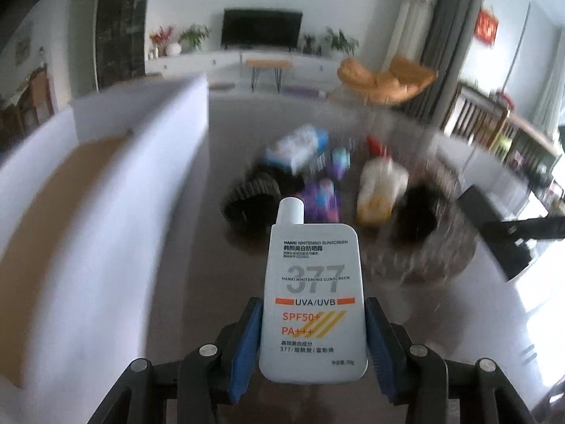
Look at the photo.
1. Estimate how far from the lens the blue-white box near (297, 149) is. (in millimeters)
The blue-white box near (297, 149) sits about 322 mm away.
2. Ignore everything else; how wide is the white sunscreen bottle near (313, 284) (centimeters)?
It measures about 4.7 cm.
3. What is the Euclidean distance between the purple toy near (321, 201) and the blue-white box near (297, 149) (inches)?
They're about 4.3 in apart.
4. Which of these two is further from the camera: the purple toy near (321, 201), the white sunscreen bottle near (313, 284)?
The purple toy is more distant.
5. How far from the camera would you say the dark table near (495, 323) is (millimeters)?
I'd estimate 219 mm.
